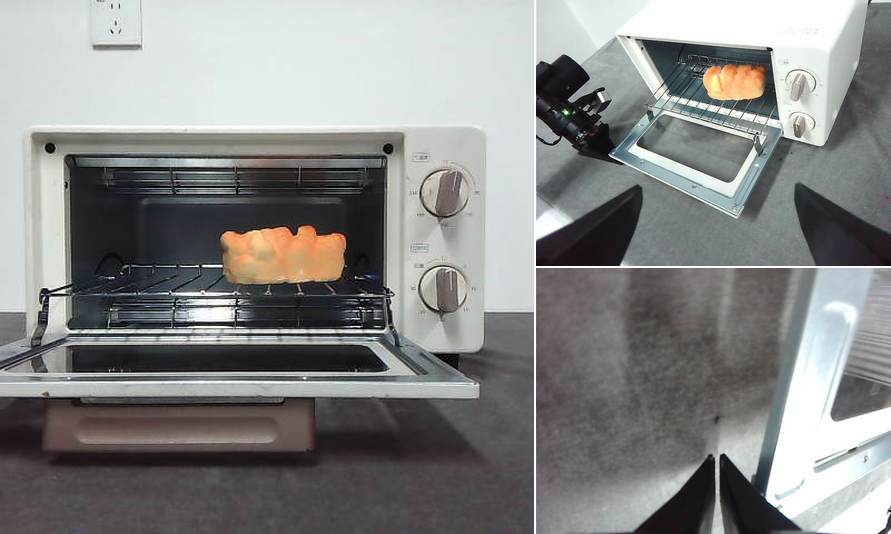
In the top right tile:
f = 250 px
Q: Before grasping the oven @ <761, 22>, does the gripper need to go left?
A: no
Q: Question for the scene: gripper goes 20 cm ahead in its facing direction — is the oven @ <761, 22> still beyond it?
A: yes
